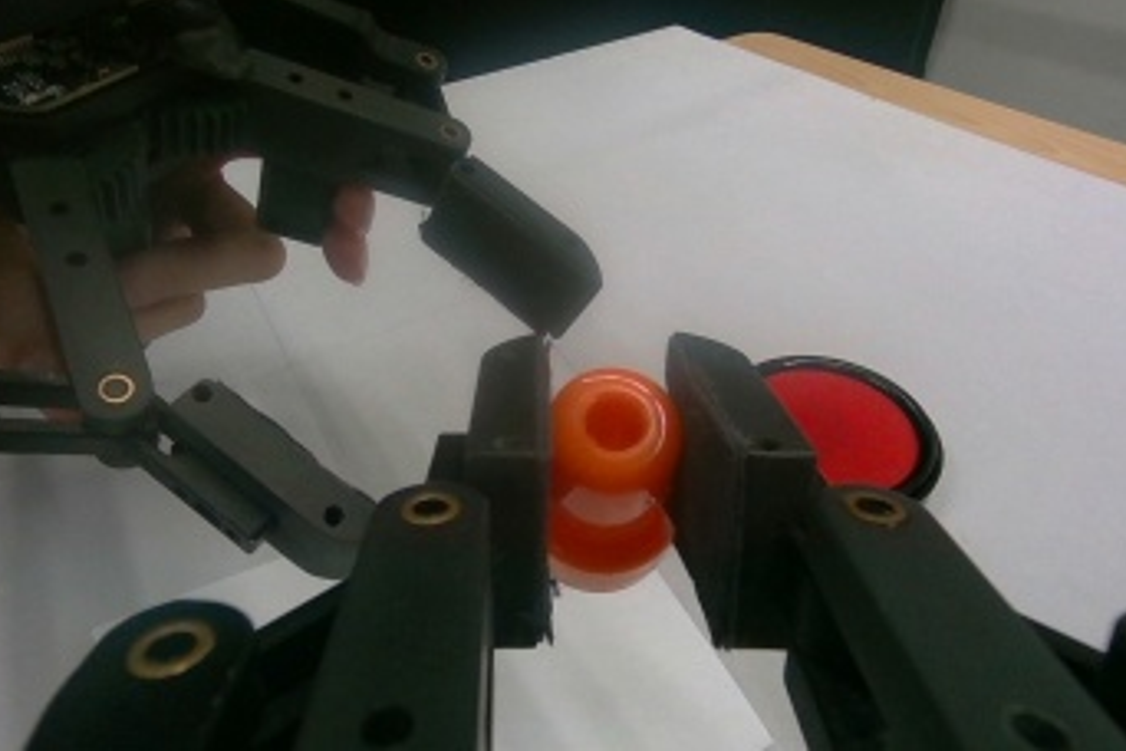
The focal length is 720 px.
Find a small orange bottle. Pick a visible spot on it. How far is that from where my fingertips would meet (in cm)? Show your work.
Where the fingertips would meet: at (601, 409), depth ≈ 11.2 cm
Small orange bottle: at (617, 426), depth ≈ 9.4 cm
Forward = object depth − fingertip depth = 9.4 − 11.2 = -1.8 cm
Right of the fingertips ≈ 0.1 cm
Down from the fingertips ≈ 0.1 cm
Straight-line distance = √(forward² + right² + down²) = √((-1.8)² + 0.1² + 0.1²) = 1.8 cm
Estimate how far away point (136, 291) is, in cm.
16.6
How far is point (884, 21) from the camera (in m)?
1.39
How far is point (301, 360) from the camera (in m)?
0.28
